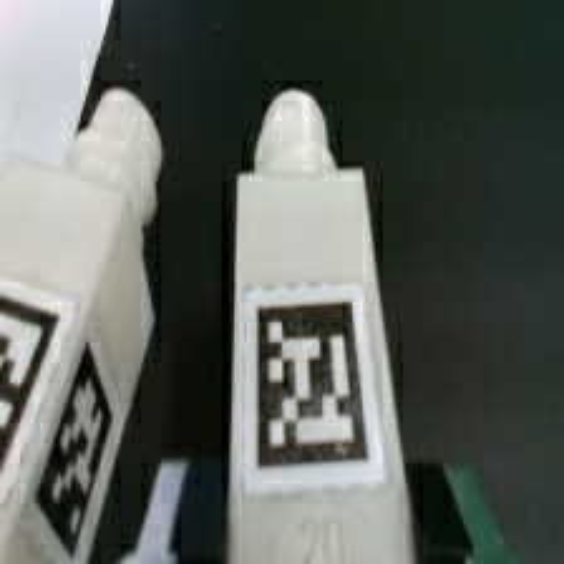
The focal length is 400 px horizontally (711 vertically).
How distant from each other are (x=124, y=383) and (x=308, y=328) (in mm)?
48

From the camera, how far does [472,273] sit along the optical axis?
0.129 metres

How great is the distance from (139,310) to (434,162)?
0.106 metres

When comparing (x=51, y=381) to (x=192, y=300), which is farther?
(x=192, y=300)

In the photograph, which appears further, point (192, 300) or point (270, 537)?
point (192, 300)

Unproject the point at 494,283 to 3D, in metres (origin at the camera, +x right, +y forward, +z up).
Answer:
(0.067, 0.128, -0.001)

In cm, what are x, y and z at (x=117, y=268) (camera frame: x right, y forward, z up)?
(-3.7, 8.7, 0.1)

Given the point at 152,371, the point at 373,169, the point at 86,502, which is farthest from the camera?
the point at 373,169

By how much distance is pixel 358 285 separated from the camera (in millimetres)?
76

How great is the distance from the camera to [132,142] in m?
0.097

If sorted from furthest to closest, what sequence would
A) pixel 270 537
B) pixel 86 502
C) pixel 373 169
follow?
1. pixel 373 169
2. pixel 86 502
3. pixel 270 537

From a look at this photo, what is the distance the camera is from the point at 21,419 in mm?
68

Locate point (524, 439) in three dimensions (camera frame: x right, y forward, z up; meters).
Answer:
(0.065, 0.108, -0.025)

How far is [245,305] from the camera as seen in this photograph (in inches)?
2.97

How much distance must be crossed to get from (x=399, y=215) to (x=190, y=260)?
0.230ft

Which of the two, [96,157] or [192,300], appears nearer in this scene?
[96,157]

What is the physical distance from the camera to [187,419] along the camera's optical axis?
10.4 cm

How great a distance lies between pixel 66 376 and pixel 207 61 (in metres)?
0.104

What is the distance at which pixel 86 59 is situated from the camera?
0.152 m

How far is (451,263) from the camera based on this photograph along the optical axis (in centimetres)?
12.9

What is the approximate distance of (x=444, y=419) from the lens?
4.29 inches

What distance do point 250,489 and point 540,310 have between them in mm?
106
